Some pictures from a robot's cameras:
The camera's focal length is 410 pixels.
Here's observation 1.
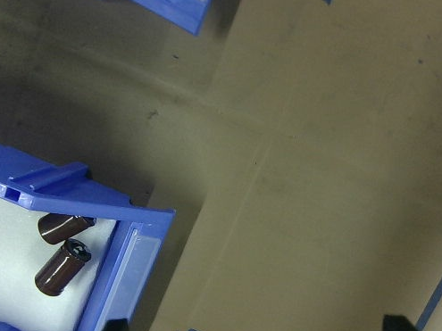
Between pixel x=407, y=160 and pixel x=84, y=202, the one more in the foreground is pixel x=84, y=202.
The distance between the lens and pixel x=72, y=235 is 38.3 cm.
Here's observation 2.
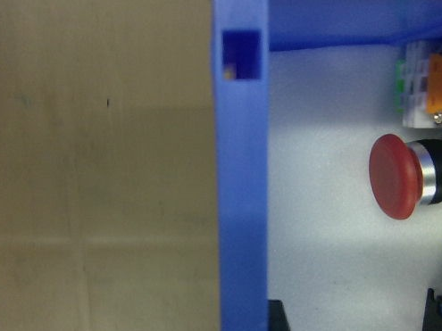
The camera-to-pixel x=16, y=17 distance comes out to 27.8 cm.
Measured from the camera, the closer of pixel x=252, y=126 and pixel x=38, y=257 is pixel x=252, y=126.
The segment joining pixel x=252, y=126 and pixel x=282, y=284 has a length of 22.1 cm.
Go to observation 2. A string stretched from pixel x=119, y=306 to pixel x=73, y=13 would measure 22.2 cm.
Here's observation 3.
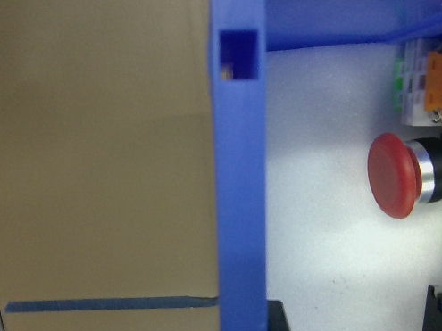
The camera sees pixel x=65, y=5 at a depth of 29.7 cm.
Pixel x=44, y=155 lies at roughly 31.7 cm from the camera.
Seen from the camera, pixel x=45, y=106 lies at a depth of 31.0 cm.
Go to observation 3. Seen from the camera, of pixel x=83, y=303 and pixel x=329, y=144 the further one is pixel x=83, y=303.
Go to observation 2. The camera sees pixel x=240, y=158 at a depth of 9.3 cm.
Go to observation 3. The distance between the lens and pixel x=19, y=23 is 30.2 cm.
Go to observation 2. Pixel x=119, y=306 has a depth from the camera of 33.0 cm.
